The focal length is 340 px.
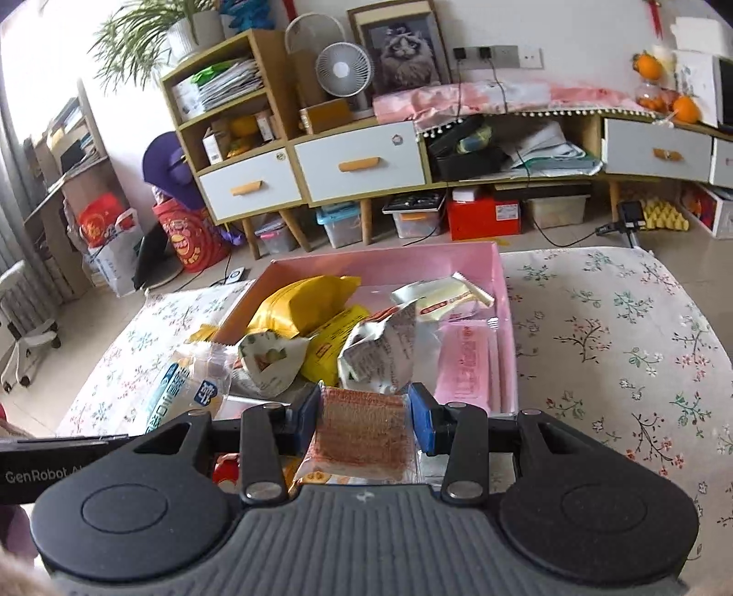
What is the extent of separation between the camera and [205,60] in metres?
0.765

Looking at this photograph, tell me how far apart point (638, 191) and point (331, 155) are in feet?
3.404

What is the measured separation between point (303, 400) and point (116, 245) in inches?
64.85

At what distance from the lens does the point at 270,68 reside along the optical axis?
0.788 meters

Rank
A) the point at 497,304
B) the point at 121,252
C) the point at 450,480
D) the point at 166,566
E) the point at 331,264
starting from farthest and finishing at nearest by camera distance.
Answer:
the point at 121,252 → the point at 331,264 → the point at 497,304 → the point at 450,480 → the point at 166,566

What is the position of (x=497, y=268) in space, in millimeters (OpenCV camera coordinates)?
(120, -39, 289)

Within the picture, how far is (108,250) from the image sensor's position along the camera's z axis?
1244 millimetres

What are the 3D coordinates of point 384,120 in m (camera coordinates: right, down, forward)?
(0.057, -0.523, 0.828)

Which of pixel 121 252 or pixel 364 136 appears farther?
pixel 121 252

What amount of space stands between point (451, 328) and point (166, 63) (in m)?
1.452

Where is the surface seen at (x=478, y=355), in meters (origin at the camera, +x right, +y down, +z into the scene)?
(0.079, 0.030, 0.227)

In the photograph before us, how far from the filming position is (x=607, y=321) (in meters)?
0.248

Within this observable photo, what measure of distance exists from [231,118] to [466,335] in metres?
1.196

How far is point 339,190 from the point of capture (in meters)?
0.989

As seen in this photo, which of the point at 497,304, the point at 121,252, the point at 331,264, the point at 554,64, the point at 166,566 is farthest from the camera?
the point at 121,252

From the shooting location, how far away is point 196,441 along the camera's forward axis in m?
0.072

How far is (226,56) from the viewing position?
30.83 inches

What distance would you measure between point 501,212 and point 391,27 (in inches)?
27.86

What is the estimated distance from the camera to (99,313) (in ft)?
4.530

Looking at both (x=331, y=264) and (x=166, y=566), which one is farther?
(x=331, y=264)

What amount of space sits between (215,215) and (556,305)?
45.37 inches

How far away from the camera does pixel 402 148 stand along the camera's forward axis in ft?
2.850
